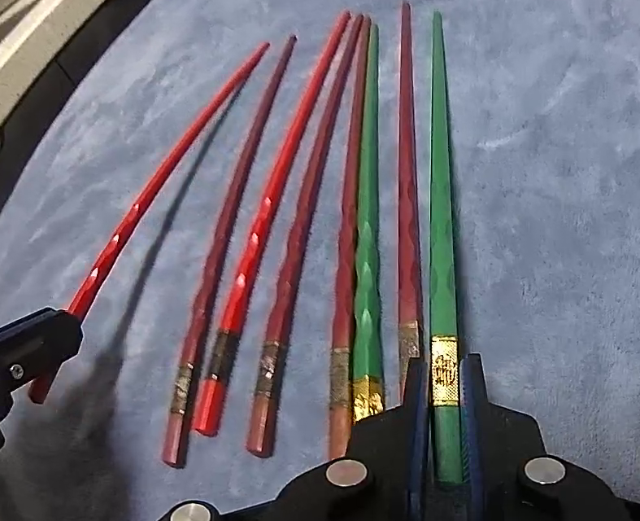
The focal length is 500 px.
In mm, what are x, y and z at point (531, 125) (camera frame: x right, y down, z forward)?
(83, -55, 184)

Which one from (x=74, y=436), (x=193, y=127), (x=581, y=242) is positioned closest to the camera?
(x=581, y=242)

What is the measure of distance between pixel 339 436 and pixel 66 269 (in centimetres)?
20.2

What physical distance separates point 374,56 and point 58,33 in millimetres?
391

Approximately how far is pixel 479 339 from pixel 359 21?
205mm

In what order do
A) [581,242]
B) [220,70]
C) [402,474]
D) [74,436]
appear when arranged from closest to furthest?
[402,474] → [581,242] → [74,436] → [220,70]

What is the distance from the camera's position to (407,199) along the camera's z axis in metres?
0.188

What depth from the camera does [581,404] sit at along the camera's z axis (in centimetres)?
12.6

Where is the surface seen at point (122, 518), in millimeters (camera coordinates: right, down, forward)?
(-86, 101, 173)

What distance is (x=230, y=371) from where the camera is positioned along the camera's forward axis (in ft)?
0.606

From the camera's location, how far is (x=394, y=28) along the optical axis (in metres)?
0.257

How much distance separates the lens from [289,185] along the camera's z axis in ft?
0.725

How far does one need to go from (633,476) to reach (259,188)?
188 millimetres

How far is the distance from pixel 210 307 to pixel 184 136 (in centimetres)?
11.2

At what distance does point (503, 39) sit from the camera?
21.8 centimetres

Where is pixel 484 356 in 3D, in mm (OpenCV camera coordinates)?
(50, 30, 147)

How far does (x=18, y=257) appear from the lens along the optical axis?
30.6 cm

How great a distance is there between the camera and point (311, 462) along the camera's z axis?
0.153m

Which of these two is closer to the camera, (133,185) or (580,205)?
(580,205)

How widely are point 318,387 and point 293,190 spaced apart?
8.9 centimetres

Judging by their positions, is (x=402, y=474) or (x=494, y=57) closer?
(x=402, y=474)

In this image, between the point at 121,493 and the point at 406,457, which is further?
the point at 121,493

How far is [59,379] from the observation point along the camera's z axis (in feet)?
0.745
